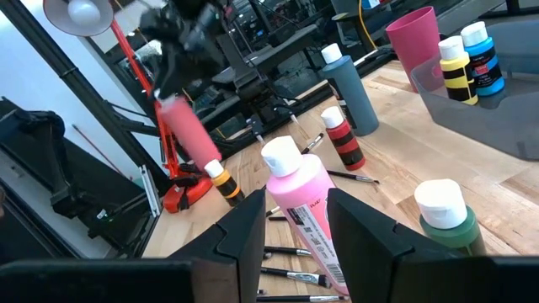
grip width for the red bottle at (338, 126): 3.2 cm
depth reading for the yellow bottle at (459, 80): 38.8 cm
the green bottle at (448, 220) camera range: 16.8 cm
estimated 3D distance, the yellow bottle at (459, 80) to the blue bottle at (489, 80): 4.2 cm
